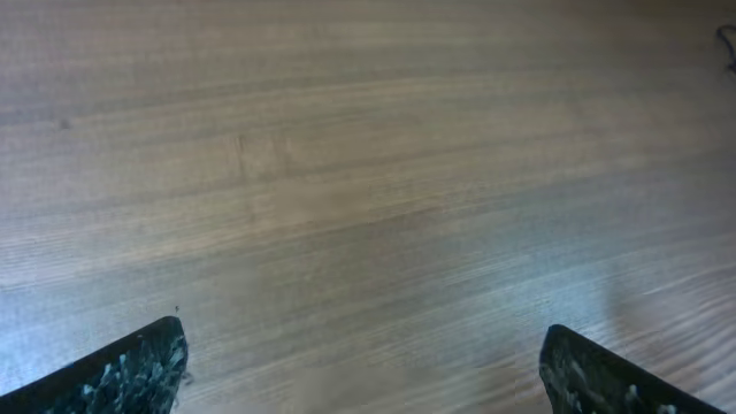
The photo places the spot at pixel (442, 123) at a depth of 0.370 meters.
The spot at pixel (418, 262) is at a depth of 0.288 meters.
Comparing how far the spot at pixel (165, 197) and the spot at pixel (497, 196) are from the camera, the nearer is the spot at pixel (165, 197).
The segment joining the spot at pixel (45, 316) and the spot at pixel (278, 261) has a length of 0.139 meters.
The distance from the camera to the spot at pixel (604, 384) comes out to 0.071 meters.
A string stretched from the spot at pixel (165, 197) to the spot at pixel (418, 262) would measure 0.195 meters.
The distance between the lens and the spot at pixel (278, 261) is 0.265 meters.
Along the camera's viewing axis, the spot at pixel (45, 316) is 0.219 meters out.
